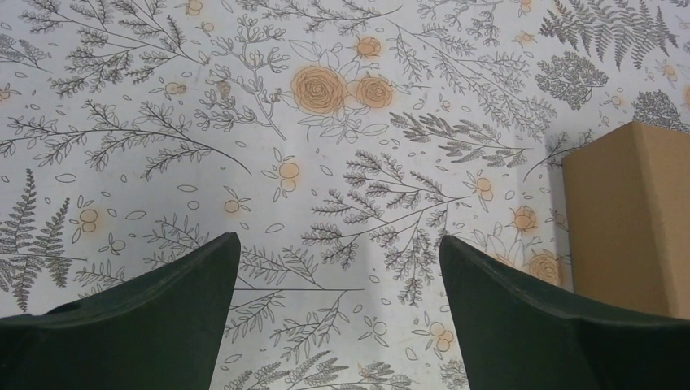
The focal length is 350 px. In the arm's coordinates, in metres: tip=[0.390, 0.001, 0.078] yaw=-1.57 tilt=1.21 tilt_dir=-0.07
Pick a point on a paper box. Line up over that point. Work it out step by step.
Paper box: pixel (631, 215)
Where the gripper would land: (320, 265)
Gap right in the picture ≈ 0.183 m
Gap up in the picture ≈ 0.029 m
Picture right, in the arm's axes = (cos(yaw), sin(yaw)) = (cos(-1.57), sin(-1.57)) = (0.001, -1.000)
Picture up, in the arm's axes = (-sin(yaw), cos(yaw)) = (1.000, 0.001)
Move = gap right × picture right + gap up × picture up = 0.183 × (0.001, -1.000) + 0.029 × (1.000, 0.001) = (0.029, -0.183) m
Target = tip + move = (0.390, 0.001) + (0.029, -0.183) = (0.419, -0.182) m
Distance to move = √(0.029² + (-0.183)²) = 0.185 m
Already lined up (within 0.02 m)? 0.185 ≥ 0.02, so no
